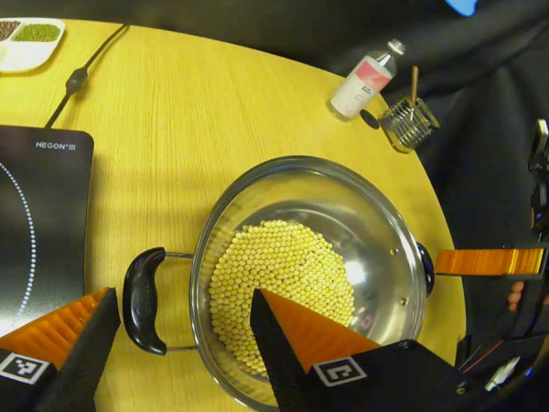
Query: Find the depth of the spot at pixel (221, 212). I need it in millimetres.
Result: 207 millimetres
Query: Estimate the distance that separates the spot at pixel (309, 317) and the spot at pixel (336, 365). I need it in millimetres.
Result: 46 millimetres
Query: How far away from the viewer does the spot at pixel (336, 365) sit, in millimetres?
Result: 81 millimetres
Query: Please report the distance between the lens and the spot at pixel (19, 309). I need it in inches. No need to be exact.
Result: 5 inches
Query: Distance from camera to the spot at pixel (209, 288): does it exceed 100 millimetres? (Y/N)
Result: Y
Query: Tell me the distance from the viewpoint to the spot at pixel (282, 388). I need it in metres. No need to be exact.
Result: 0.09 metres
